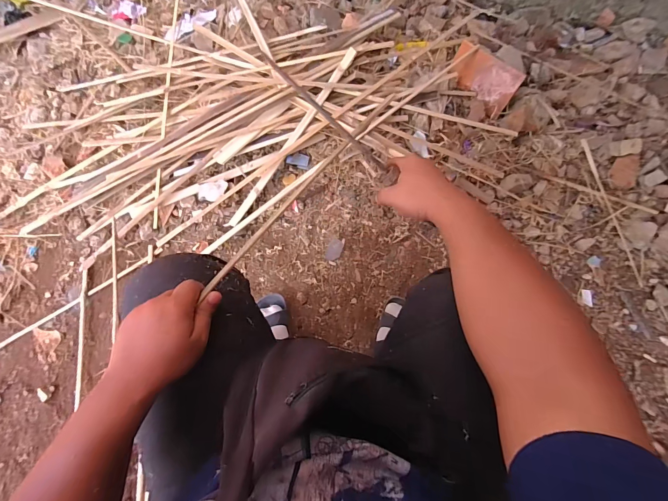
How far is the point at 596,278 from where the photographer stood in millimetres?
847

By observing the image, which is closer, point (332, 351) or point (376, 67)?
point (332, 351)

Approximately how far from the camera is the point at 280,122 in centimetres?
91.1

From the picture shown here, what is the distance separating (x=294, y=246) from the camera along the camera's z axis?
89.2cm

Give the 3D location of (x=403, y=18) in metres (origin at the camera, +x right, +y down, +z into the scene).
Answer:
(0.223, -0.747, 1.063)

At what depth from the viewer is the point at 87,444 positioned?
29.2 cm

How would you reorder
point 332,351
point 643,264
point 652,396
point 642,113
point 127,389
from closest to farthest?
point 127,389 < point 332,351 < point 652,396 < point 643,264 < point 642,113

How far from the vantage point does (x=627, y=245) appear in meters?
0.872

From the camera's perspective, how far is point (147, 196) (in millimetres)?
894

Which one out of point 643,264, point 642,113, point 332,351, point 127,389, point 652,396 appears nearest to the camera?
point 127,389

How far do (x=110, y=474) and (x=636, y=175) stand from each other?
1255 millimetres

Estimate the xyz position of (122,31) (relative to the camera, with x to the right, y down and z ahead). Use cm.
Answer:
(-67.2, -69.4, 104.7)

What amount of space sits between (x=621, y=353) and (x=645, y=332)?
80 millimetres

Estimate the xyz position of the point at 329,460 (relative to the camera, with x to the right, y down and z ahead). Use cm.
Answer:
(-0.4, 19.4, 30.5)

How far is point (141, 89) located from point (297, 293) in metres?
0.785

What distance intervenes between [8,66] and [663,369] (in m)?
2.024

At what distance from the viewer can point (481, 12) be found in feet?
3.560

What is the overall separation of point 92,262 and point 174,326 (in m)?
0.706

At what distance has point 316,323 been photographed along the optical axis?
2.692 ft

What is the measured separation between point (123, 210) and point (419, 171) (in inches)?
32.10

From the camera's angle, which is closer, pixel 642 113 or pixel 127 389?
pixel 127 389

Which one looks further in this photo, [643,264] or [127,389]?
[643,264]

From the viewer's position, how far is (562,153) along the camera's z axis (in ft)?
3.069
